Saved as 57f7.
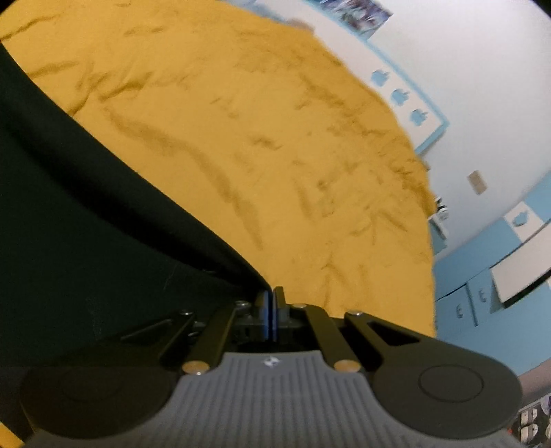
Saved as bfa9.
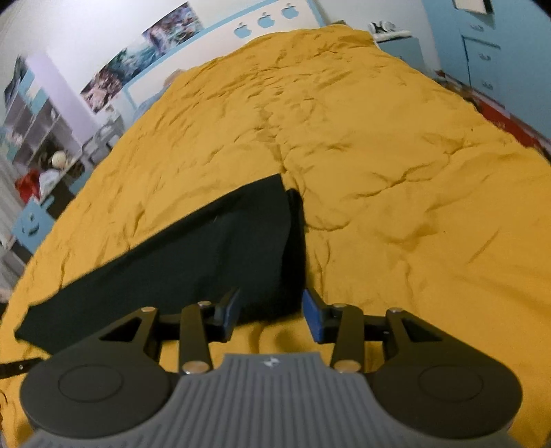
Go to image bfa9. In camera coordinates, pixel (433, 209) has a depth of 19.5 cm.
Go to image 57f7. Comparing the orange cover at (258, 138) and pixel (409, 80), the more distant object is pixel (409, 80).
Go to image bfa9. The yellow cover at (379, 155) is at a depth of 28.1 cm.
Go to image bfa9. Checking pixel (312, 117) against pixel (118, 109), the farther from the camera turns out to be pixel (118, 109).
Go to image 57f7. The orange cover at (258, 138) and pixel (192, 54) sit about 31.5 cm from each other.
